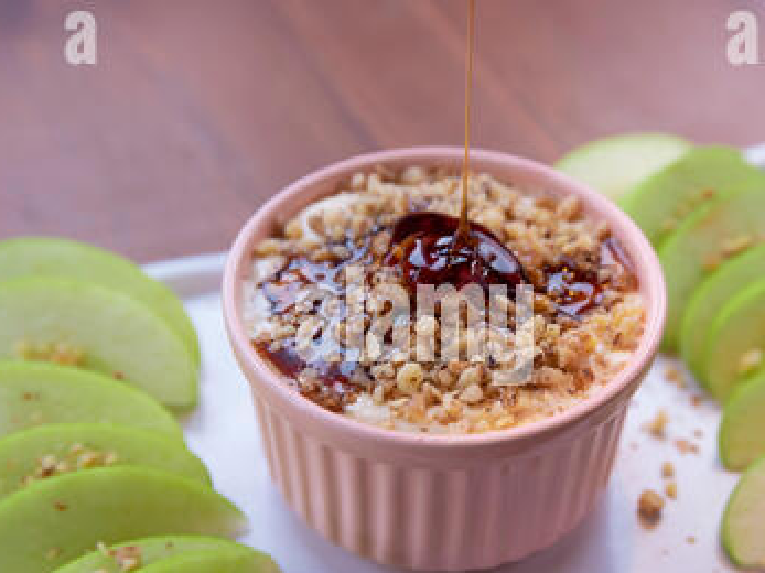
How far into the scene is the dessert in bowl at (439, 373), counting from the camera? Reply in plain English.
The depth of the dessert in bowl at (439, 373) is 32.2 cm.
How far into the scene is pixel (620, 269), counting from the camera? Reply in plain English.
The depth of pixel (620, 269) is 35.0 cm.
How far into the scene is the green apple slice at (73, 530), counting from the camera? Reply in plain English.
The depth of the green apple slice at (73, 530) is 32.9 cm.
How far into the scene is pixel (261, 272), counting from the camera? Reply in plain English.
The depth of pixel (261, 272) is 34.9 cm.
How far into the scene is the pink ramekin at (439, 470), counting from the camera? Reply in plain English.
The depth of the pink ramekin at (439, 470) is 31.9 cm.
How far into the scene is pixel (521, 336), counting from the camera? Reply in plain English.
The depth of pixel (521, 336) is 32.9 cm.
